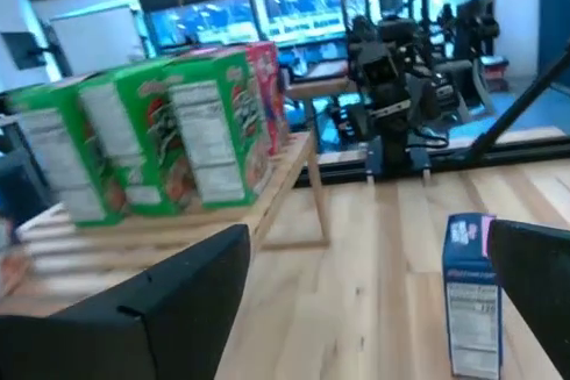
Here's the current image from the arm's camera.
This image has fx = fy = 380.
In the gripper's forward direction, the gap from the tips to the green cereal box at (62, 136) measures 20 cm.
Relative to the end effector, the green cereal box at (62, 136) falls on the left.
